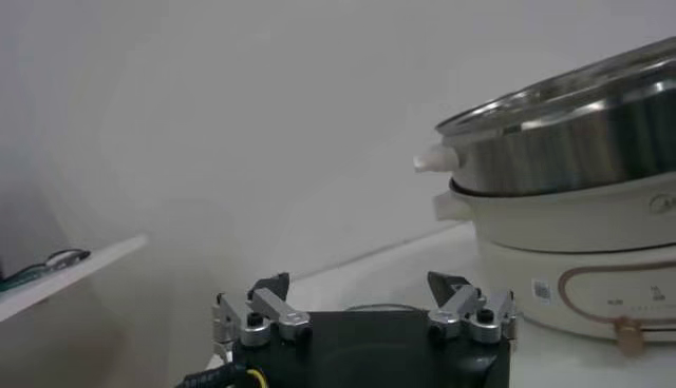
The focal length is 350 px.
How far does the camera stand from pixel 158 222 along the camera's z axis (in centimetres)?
70.8

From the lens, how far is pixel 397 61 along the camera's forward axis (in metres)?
0.64

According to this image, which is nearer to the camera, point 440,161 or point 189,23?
point 440,161

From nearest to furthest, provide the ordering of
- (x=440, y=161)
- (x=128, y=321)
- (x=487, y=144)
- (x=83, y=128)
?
(x=487, y=144), (x=440, y=161), (x=83, y=128), (x=128, y=321)

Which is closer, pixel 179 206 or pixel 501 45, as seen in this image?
pixel 501 45

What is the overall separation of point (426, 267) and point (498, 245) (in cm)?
23.3

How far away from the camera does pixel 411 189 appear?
0.69m

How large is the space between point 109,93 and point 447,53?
645 mm

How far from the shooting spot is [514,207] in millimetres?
304

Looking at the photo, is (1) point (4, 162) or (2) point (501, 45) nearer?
(2) point (501, 45)

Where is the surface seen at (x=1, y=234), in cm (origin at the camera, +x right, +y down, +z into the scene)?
(-70.9, 7.8, 71.8)

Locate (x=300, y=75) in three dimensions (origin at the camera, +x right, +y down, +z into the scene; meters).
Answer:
(-0.076, -0.228, 0.648)

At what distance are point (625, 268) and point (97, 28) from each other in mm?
852

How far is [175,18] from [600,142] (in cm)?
68.8

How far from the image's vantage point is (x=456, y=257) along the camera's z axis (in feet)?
1.84

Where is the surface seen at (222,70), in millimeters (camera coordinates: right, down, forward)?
(-223, -239, 649)

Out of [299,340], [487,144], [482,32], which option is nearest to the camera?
[299,340]

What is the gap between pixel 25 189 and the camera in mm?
699

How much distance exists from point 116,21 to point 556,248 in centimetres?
78.2

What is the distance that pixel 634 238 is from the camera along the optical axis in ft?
0.84

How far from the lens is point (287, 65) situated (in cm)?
64.5

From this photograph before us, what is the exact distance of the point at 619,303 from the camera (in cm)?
27.3

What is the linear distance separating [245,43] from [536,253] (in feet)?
1.93
